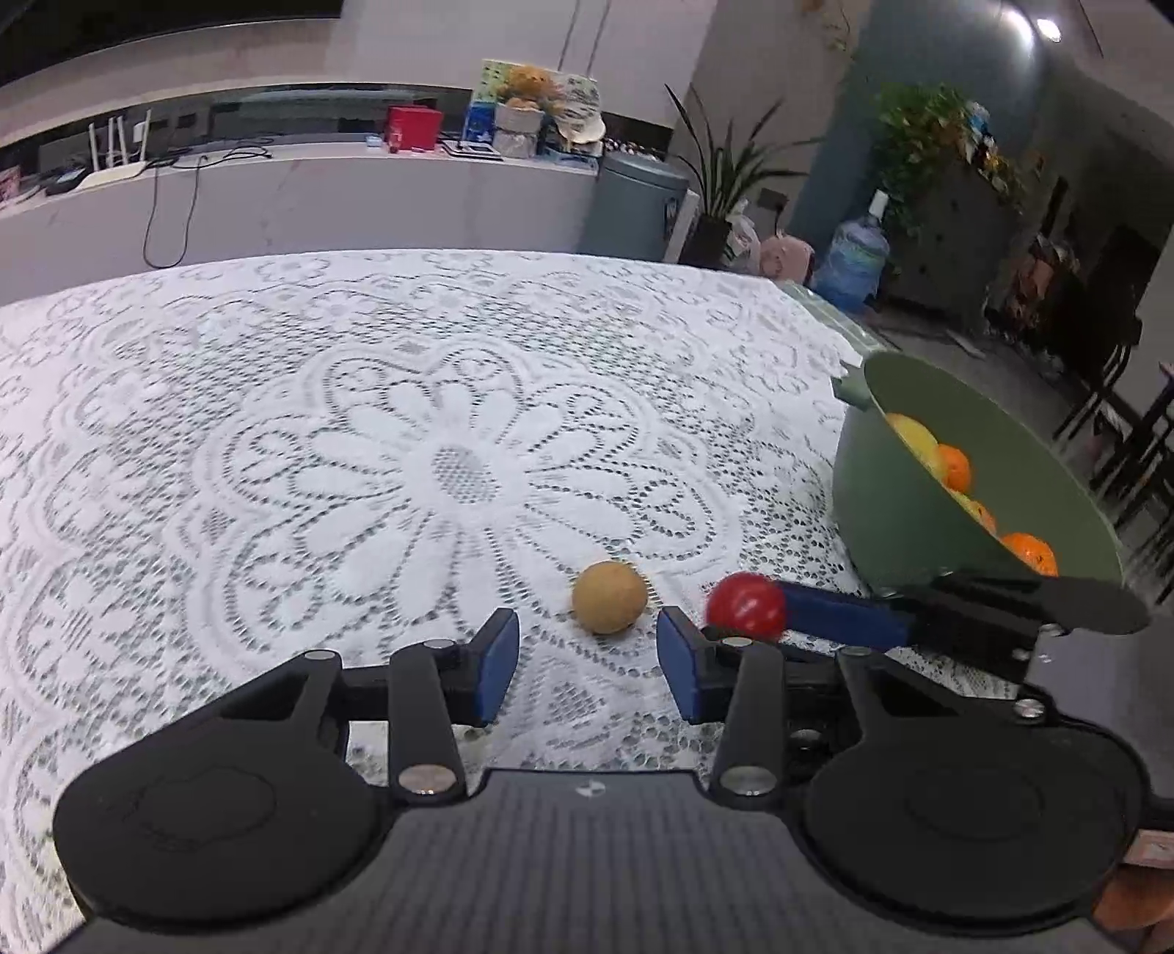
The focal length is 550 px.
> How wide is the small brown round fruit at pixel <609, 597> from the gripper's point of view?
around 2.6cm
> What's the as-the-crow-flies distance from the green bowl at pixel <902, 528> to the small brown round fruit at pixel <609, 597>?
around 12.7cm
